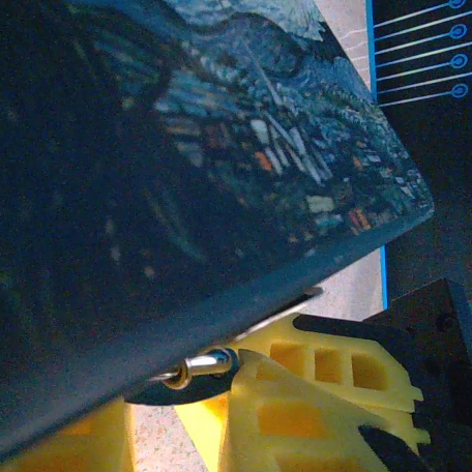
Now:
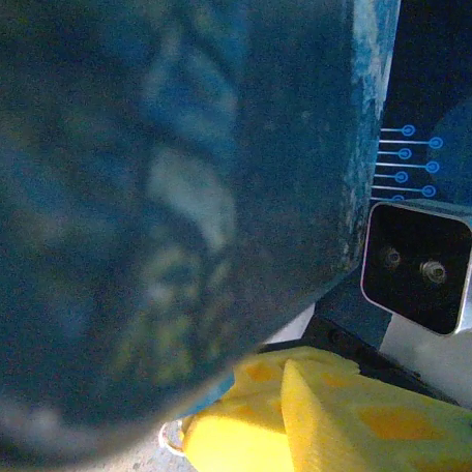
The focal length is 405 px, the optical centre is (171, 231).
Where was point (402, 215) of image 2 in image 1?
moved
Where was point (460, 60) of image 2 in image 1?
out of view
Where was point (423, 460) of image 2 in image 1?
on the gripper
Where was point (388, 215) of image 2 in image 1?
moved
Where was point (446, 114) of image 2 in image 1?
out of view
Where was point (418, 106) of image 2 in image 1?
out of view
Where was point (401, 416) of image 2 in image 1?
on the gripper
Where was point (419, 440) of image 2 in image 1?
on the gripper
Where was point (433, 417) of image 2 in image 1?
on the gripper
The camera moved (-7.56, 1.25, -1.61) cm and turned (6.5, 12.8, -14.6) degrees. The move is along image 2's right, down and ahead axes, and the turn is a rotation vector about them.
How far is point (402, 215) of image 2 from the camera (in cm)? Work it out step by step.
In image 1: it moved, so can't triangulate
Depth by eye ≈ 14.8 cm
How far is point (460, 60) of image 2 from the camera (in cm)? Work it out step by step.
In image 1: out of view, so can't triangulate
Depth by eye ≈ 59.7 cm
